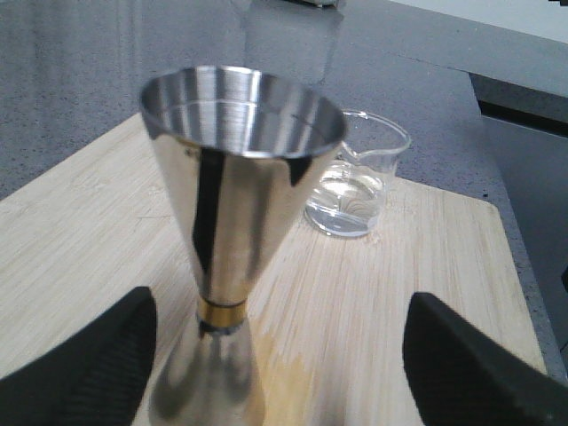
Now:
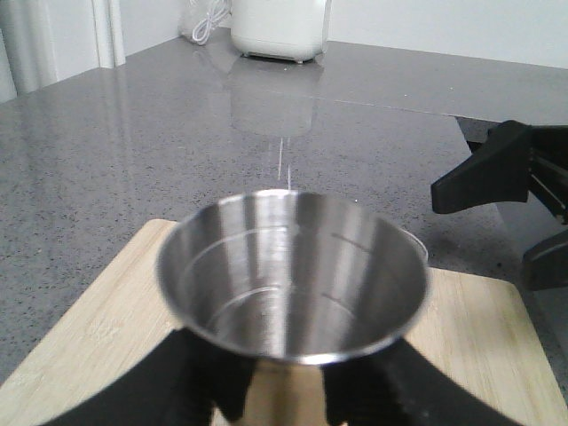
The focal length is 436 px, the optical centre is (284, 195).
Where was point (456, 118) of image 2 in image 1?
[469, 74]
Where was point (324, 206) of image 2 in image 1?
moved
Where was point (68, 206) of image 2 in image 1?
[69, 91]
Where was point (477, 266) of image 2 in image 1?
[464, 193]
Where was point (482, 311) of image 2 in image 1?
[459, 221]
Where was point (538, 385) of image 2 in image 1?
[500, 283]
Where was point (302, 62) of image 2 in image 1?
[322, 6]
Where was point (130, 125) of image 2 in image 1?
[139, 35]
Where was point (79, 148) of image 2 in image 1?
[86, 46]
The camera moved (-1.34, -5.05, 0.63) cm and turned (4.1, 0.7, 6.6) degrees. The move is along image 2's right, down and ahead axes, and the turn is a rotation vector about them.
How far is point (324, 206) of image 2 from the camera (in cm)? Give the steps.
In image 1: it moved, so can't triangulate
Depth ≈ 12.1 cm
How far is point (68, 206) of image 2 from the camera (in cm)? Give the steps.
In image 1: (69, 91)
Lens distortion: small
Without the rotation = (69, 91) rotated by (-4.1, -0.7, -6.6) degrees = (56, 148)
Parallax in y = 148 − 206 = -58 px
Pixels from centre = 148 − 195 = -47 px
Depth = (focal length × move down − pixels from centre × move ahead) ÷ parallax = (436 × (-5.05) − (-47) × 0.63) ÷ (-58) = (-2201.8 − (-29.61)) ÷ (-58) = -2172.19 ÷ (-58) = 37.5 cm
